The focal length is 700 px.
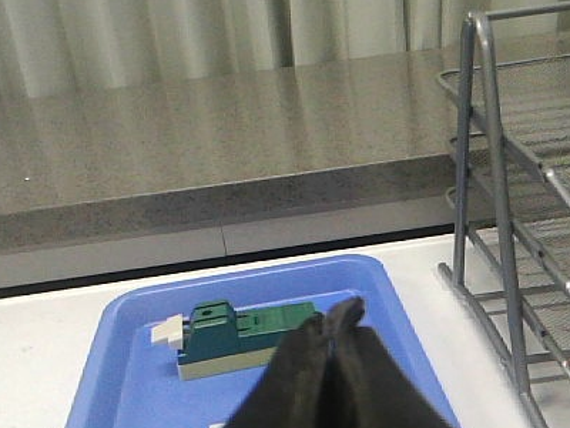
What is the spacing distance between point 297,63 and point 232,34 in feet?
0.42

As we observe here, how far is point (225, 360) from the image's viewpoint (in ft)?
1.89

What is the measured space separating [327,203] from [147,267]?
210 millimetres

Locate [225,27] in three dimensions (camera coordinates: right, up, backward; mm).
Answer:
(-107, 340, -1287)

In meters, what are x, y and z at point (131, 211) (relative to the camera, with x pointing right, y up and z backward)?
(-0.161, 0.002, -0.748)

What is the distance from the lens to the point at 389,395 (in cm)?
9.0

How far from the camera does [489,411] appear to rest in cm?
49.5

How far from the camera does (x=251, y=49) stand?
1.28 m

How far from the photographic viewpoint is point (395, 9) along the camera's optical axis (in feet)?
4.08

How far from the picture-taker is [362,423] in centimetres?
8.4

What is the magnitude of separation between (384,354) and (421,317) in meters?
0.54

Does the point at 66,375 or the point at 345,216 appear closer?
the point at 66,375

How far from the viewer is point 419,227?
0.77 metres

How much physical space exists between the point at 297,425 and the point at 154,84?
1.26 metres

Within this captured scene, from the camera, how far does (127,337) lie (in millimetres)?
639

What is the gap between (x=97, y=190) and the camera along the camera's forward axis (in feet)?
2.54

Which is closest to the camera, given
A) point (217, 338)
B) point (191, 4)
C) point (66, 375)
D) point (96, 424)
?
point (96, 424)

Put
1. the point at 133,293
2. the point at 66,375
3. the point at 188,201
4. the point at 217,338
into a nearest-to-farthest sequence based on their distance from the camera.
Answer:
the point at 217,338 → the point at 66,375 → the point at 133,293 → the point at 188,201

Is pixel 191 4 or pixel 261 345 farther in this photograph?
pixel 191 4

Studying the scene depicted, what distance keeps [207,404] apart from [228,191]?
0.856 feet

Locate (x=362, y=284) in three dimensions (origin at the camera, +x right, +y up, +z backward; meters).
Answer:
(0.074, -0.067, -0.661)

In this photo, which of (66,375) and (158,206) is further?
(158,206)

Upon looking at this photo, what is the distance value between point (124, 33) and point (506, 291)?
977 mm
